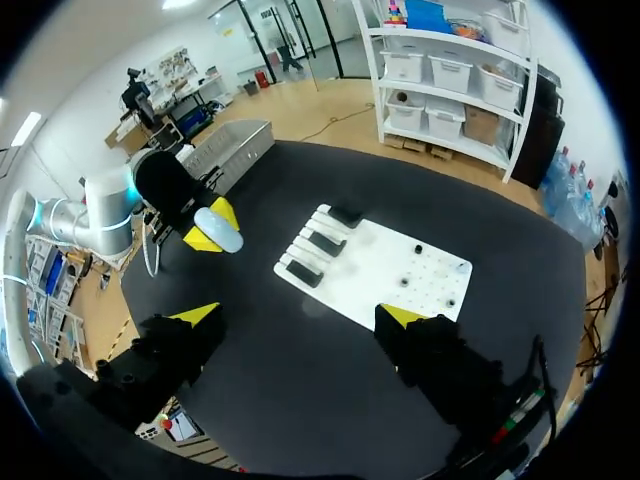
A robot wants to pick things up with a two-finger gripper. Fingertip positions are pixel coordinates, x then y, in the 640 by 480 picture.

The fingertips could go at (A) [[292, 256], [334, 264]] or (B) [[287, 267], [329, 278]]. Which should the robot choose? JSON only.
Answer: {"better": "B", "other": "slips"}

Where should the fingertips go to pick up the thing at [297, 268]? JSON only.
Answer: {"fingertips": [[299, 288], [312, 265]]}

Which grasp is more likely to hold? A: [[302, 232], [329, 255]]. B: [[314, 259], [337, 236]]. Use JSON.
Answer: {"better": "B", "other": "finger_hits_object"}

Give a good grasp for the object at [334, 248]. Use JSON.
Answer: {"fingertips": [[322, 258], [334, 238]]}

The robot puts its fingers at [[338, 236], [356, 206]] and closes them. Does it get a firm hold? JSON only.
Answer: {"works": true}

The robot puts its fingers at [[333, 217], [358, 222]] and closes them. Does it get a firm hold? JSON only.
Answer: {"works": false, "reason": "too_narrow"}

